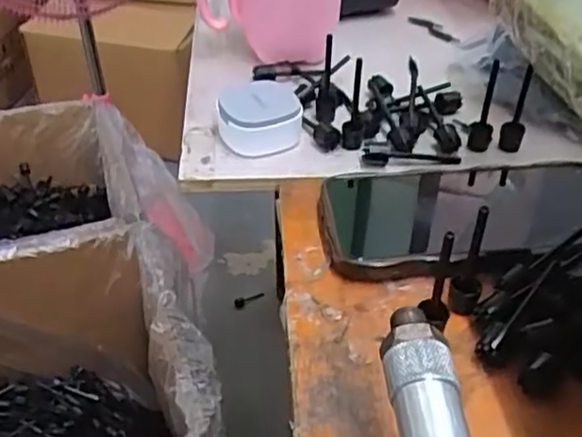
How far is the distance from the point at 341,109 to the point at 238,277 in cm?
90.3

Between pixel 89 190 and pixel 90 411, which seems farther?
pixel 89 190

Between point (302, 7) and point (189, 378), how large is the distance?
1.125 ft

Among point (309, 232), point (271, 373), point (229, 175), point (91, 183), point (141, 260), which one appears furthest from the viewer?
point (271, 373)

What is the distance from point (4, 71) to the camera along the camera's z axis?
178.1cm

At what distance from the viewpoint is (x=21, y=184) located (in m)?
1.040

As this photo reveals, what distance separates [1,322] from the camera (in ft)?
2.634

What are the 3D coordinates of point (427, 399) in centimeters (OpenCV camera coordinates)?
(4.4, 5.8, 22.1)

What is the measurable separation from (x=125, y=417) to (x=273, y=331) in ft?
1.504

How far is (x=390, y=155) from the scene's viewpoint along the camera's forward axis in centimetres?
43.9

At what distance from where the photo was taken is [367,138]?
453 mm

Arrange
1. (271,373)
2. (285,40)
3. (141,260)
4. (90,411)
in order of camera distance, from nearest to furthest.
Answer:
(285,40), (141,260), (90,411), (271,373)

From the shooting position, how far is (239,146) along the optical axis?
45.2cm

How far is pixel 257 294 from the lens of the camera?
51.50 inches

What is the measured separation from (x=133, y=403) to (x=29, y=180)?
1.282 feet

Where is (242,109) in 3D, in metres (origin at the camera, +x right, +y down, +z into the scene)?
(-0.032, -0.072, 0.448)

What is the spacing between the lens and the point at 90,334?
0.850 metres

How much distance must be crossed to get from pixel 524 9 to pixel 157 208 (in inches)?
32.06

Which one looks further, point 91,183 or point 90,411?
point 91,183

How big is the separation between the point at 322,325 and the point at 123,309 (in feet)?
1.807

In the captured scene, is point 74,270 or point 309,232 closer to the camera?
point 309,232

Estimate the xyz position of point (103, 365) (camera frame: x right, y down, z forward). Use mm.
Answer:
(-246, 193, 878)

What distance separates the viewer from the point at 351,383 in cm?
31.2
